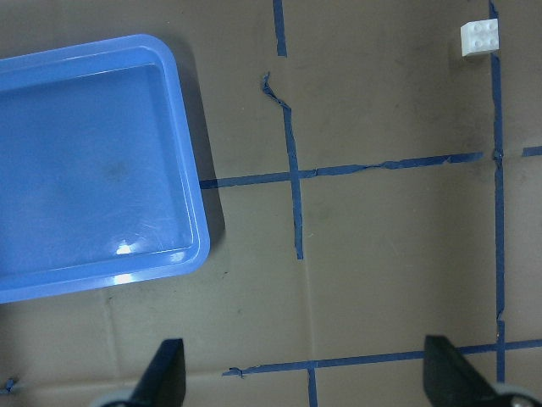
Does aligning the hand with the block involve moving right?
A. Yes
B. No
A
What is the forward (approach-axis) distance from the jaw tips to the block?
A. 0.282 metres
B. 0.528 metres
A
